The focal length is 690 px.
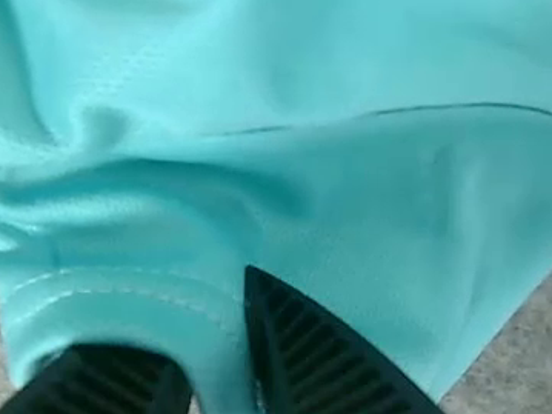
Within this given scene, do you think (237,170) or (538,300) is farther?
(538,300)

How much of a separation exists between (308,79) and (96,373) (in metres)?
0.064

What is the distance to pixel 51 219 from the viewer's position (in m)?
0.128

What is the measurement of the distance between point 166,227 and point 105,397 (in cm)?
3.8

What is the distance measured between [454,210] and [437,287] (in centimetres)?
1.7

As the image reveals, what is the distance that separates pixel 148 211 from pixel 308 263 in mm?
35

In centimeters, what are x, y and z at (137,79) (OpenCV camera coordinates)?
(-2.5, -2.3, 12.5)

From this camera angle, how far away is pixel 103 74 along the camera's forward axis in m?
0.125

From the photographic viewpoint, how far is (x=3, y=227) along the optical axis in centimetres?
13.1

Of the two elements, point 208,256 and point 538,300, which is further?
point 538,300

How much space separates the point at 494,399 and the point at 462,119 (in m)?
0.077

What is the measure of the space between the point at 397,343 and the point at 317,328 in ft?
0.130

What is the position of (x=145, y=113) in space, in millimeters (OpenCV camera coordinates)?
(-24, -17, 128)

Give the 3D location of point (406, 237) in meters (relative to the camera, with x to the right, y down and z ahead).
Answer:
(0.027, 0.006, 0.141)

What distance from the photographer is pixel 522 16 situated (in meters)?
0.125

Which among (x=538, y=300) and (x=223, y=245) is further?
(x=538, y=300)

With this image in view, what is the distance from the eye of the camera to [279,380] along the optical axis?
10.2cm

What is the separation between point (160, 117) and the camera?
129mm

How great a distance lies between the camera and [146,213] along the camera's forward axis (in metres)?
0.127

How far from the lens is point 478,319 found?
5.85 inches

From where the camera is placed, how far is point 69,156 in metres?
0.130
